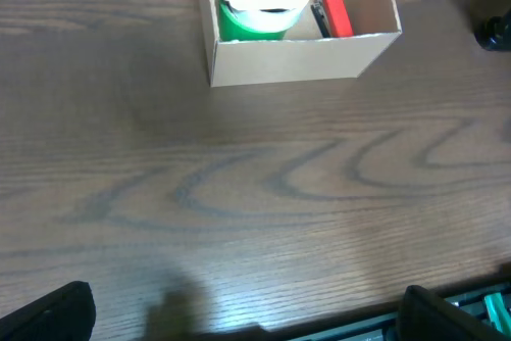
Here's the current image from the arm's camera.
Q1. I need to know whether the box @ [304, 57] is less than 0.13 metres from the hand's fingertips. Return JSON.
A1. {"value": false}

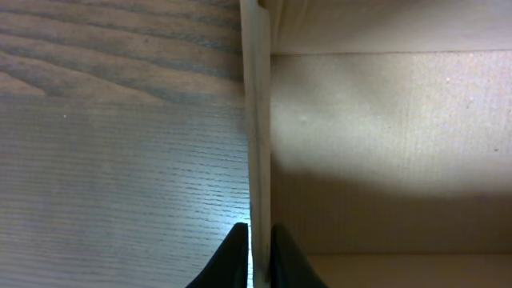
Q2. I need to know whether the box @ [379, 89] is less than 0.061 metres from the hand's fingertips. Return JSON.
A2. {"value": false}

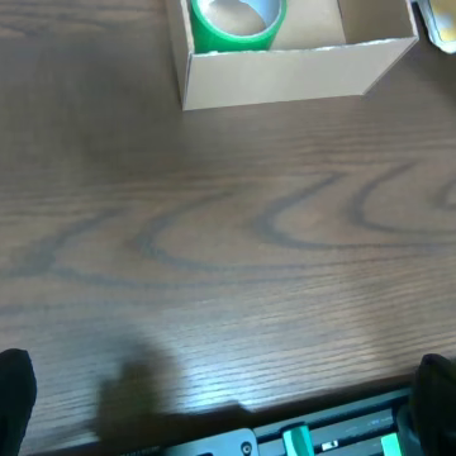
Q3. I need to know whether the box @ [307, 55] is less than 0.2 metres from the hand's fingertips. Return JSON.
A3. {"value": false}

